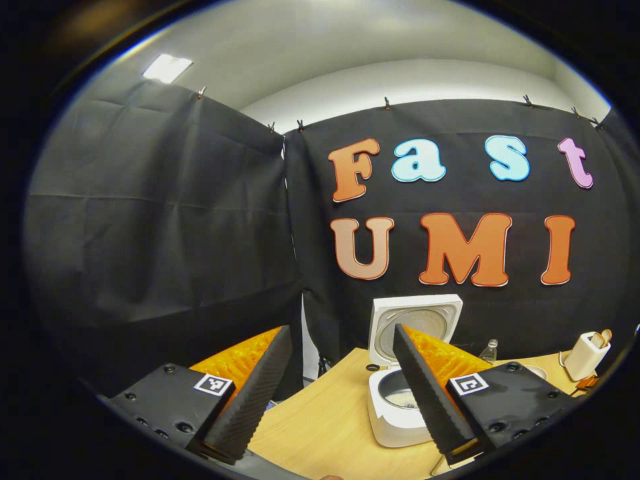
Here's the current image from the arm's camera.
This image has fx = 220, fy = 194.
Q1. Please give distance of point [287, 242] from point [496, 184]. Report lengths in mm.
A1. 1055 millimeters.

Q2. Point [511, 283] — depth (mm)?
A2. 545 millimeters.

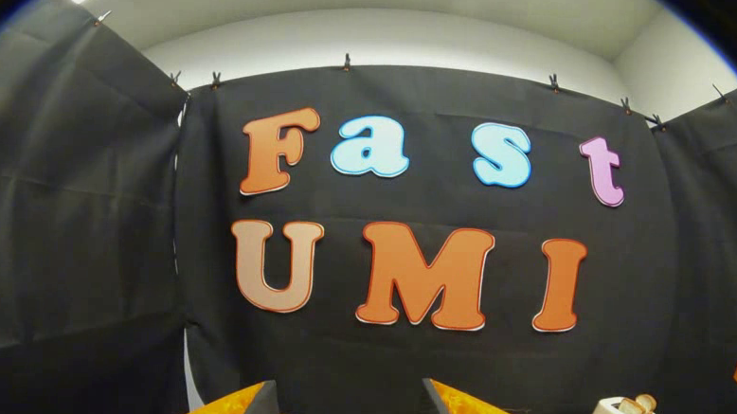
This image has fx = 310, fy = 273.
Q3. Please give distance of point [309, 280] from point [383, 109]. Report lengths in mm.
A3. 657 millimeters.

Q4. Point [185, 190] — depth (mm)?
A4. 992 millimeters.

